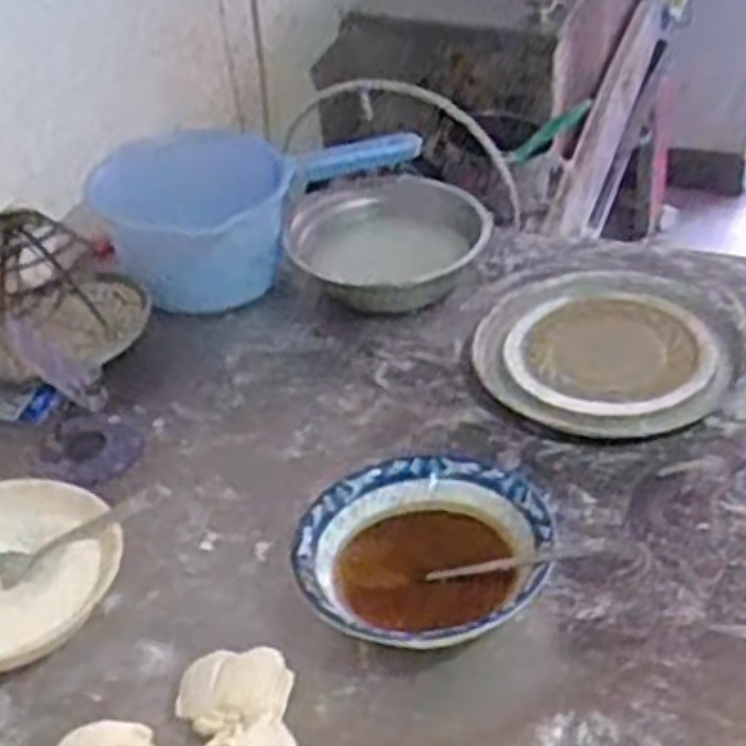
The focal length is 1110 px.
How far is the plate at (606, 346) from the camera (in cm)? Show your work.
Endpoints: (468, 356), (739, 356)
True size ≈ 24.7 cm
Apparent size = 739 - 468 = 271 px
Depth = focal length * true size / apparent size = 1110 * 24.7 / 271 = 101.2 cm
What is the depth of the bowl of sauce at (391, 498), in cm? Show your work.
Endpoints: (292, 541), (556, 541)
True size ≈ 18.3 cm
Apparent size = 556 - 292 = 264 px
Depth = focal length * true size / apparent size = 1110 * 18.3 / 264 = 76.9 cm
